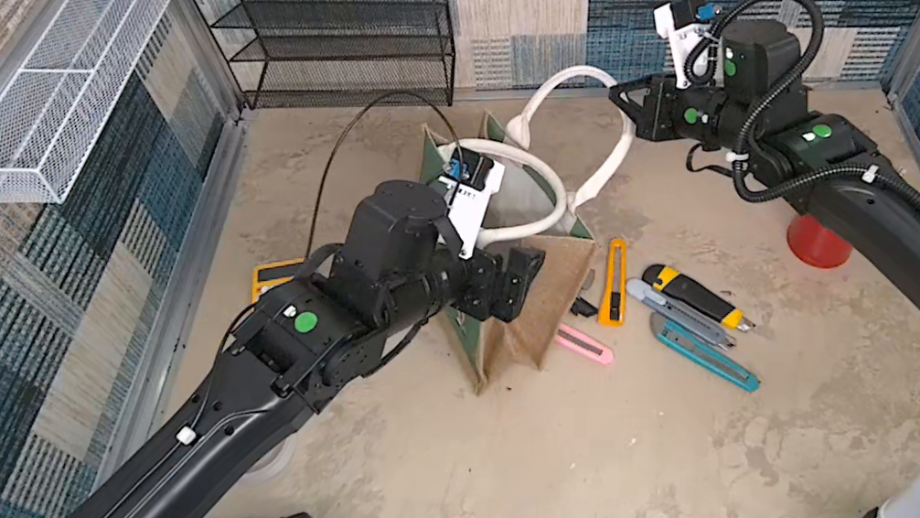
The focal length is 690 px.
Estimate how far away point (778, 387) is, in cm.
89.7
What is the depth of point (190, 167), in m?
1.134
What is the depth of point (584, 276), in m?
0.791
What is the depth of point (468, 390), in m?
0.896
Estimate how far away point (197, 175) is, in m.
1.159
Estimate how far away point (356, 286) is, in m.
0.518
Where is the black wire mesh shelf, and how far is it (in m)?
(305, 1), 1.114 m
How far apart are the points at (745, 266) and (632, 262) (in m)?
0.165
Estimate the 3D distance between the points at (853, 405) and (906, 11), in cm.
65.6
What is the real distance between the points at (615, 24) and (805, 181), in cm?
65.0
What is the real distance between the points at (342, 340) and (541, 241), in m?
0.309
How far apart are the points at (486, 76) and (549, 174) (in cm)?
47.5
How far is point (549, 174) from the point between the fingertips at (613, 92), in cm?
12.0
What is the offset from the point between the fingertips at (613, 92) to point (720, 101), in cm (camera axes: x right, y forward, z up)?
9.2, -11.8, -2.0
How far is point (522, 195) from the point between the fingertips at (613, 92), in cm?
17.5
